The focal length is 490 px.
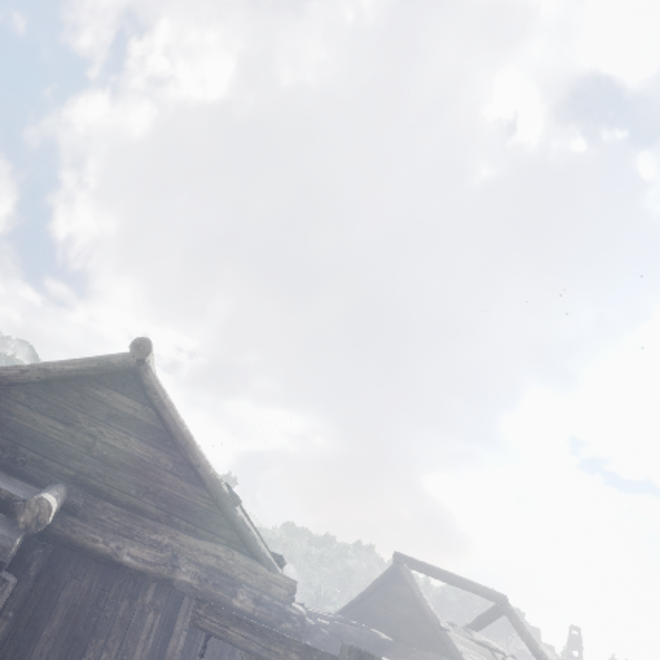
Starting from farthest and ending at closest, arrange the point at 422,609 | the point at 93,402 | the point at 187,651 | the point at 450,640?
the point at 422,609, the point at 450,640, the point at 93,402, the point at 187,651

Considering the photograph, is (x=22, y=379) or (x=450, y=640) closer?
(x=22, y=379)

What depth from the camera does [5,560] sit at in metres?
6.12

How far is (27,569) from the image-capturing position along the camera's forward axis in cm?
761

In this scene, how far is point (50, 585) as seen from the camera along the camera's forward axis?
795 centimetres

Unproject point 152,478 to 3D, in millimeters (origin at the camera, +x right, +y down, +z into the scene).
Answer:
(-3343, 2708, 9163)

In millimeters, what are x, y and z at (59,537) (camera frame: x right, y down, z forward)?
(-4544, 3418, 8174)

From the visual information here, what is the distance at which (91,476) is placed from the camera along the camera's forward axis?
8.78 m

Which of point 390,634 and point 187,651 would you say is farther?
point 390,634

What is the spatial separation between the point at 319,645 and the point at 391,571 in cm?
389

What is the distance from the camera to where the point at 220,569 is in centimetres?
911

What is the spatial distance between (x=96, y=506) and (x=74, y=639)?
6.13 feet

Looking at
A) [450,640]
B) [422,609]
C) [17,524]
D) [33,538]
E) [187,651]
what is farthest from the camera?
[422,609]

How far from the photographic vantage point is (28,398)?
341 inches

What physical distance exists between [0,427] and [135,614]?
153 inches

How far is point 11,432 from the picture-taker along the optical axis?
8437mm

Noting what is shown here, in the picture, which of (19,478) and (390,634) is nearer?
(19,478)

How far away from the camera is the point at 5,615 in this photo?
7.32 metres

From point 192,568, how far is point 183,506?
39.6 inches

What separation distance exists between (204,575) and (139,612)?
114 cm

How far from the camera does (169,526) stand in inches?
357

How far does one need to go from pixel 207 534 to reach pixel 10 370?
15.4 feet

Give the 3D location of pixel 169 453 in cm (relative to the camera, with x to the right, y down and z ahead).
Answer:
(-311, 231, 938)
